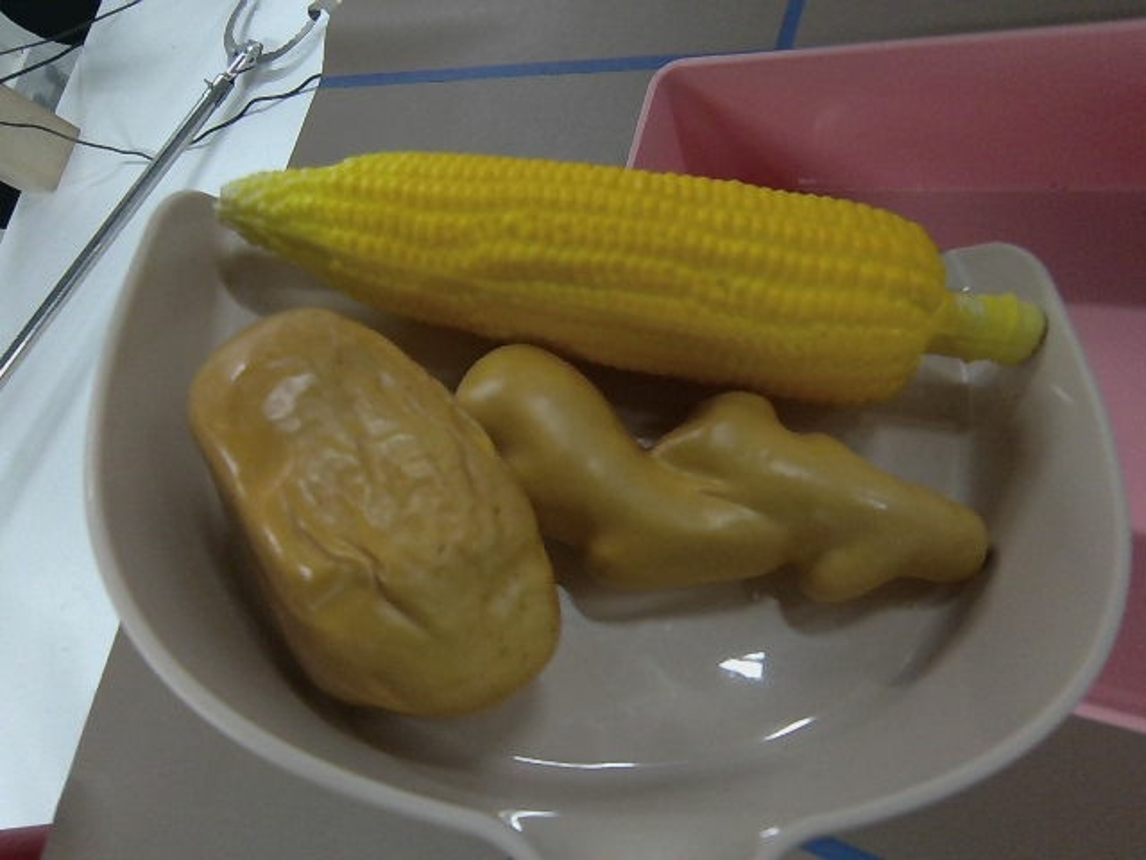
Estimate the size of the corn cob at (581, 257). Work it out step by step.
Physical size ≈ 19.9 cm
Edge pixels: (220, 193), (1040, 339)
Size in pixels = sqrt((1040 - 220)^2 + (339 - 193)^2) = 833 px
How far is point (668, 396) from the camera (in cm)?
20.3
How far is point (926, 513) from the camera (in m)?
0.179
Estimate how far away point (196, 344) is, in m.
0.191
